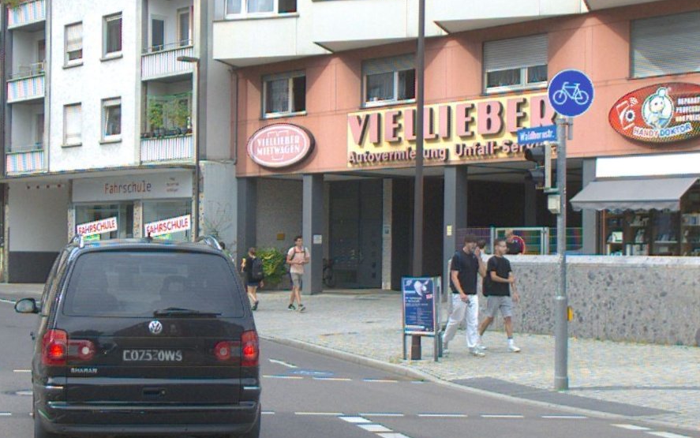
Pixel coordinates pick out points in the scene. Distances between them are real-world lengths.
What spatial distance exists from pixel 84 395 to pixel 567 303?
16092mm

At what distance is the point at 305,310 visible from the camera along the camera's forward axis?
109ft

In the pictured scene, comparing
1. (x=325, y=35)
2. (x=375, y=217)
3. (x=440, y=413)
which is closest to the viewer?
(x=440, y=413)

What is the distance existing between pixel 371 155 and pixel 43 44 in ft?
61.2

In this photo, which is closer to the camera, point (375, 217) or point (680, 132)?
point (680, 132)

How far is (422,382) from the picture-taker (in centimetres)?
1814

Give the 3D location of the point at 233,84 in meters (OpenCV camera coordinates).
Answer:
(-3.82, -4.21, 41.55)

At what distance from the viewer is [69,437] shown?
8640 mm

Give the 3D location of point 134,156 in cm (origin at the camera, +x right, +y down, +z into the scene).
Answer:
(-736, -205, 4318)

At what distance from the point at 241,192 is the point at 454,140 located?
8.99 metres

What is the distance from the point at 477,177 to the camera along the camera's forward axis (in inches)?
1615

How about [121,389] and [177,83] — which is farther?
[177,83]

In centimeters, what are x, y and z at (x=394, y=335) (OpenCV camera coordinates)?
(84, 211, 2431)

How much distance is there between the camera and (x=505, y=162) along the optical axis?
3392 centimetres

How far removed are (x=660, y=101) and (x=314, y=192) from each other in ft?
39.6

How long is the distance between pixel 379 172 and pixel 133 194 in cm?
932

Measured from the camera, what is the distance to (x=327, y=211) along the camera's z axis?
43.8m

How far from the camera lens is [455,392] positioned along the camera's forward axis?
17.1m

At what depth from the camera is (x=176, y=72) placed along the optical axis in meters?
41.6

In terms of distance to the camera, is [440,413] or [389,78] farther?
[389,78]

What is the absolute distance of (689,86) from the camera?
29881 mm

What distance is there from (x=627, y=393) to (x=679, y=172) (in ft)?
49.0

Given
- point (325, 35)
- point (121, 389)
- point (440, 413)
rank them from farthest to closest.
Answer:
point (325, 35), point (440, 413), point (121, 389)
